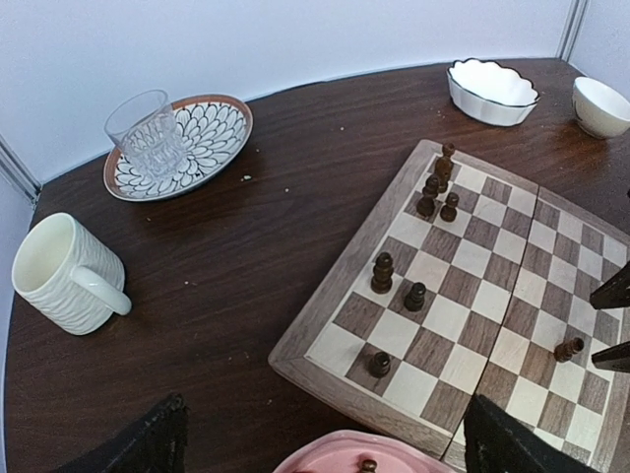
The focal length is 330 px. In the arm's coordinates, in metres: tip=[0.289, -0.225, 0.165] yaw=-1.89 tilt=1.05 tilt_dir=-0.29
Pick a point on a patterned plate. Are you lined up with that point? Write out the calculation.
Patterned plate: at (215, 123)
Spot straight below the gripper: (336, 434)
Offset right in the picture ~ -0.163 m
Offset up in the picture ~ 0.374 m
Picture right, in the arm's axes = (cos(yaw), sin(yaw)) = (cos(-1.89), sin(-1.89)) = (-0.314, -0.949)
Picture up, in the arm's axes = (-sin(yaw), cos(yaw)) = (0.949, -0.314)
Move = offset right * picture right + offset up * picture up = -0.163 * (-0.314, -0.949) + 0.374 * (0.949, -0.314) = (0.406, 0.037) m
Goal = tip + move = (0.289, -0.225) + (0.406, 0.037) = (0.695, -0.188) m
Distance to move = sqrt(0.406**2 + 0.037**2) = 0.408 m
Lined up (within 0.02 m)? 0.408 >= 0.02, so no
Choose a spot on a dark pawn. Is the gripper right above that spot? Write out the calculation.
Dark pawn: at (384, 266)
Spot straight below the gripper: (336, 434)
Offset right in the picture ~ 0.034 m
Offset up in the picture ~ 0.110 m
Picture right, in the arm's axes = (cos(yaw), sin(yaw)) = (cos(-1.89), sin(-1.89)) = (-0.314, -0.949)
Picture up, in the arm's axes = (-sin(yaw), cos(yaw)) = (0.949, -0.314)
Move = offset right * picture right + offset up * picture up = 0.034 * (-0.314, -0.949) + 0.110 * (0.949, -0.314) = (0.094, -0.067) m
Goal = tip + move = (0.289, -0.225) + (0.094, -0.067) = (0.383, -0.292) m
Distance to move = sqrt(0.094**2 + (-0.067)**2) = 0.115 m
Lined up (within 0.02 m)? 0.115 >= 0.02, so no
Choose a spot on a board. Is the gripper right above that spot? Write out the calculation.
Board: at (510, 271)
Spot straight below the gripper: (336, 434)
Offset right in the picture ~ 0.150 m
Offset up in the picture ~ 0.120 m
Picture right, in the arm's axes = (cos(yaw), sin(yaw)) = (cos(-1.89), sin(-1.89)) = (-0.314, -0.949)
Picture up, in the arm's axes = (-sin(yaw), cos(yaw)) = (0.949, -0.314)
Move = offset right * picture right + offset up * picture up = 0.150 * (-0.314, -0.949) + 0.120 * (0.949, -0.314) = (0.067, -0.180) m
Goal = tip + move = (0.289, -0.225) + (0.067, -0.180) = (0.356, -0.405) m
Distance to move = sqrt(0.067**2 + (-0.180)**2) = 0.192 m
Lined up (within 0.02 m)? 0.192 >= 0.02, so no
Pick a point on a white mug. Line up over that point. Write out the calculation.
White mug: at (66, 273)
Spot straight below the gripper: (336, 434)
Offset right in the picture ~ -0.228 m
Offset up in the picture ~ 0.101 m
Picture right, in the arm's axes = (cos(yaw), sin(yaw)) = (cos(-1.89), sin(-1.89)) = (-0.314, -0.949)
Picture up, in the arm's axes = (-sin(yaw), cos(yaw)) = (0.949, -0.314)
Move = offset right * picture right + offset up * picture up = -0.228 * (-0.314, -0.949) + 0.101 * (0.949, -0.314) = (0.167, 0.185) m
Goal = tip + move = (0.289, -0.225) + (0.167, 0.185) = (0.456, -0.040) m
Distance to move = sqrt(0.167**2 + 0.185**2) = 0.249 m
Lined up already (within 0.02 m)? 0.249 >= 0.02, so no
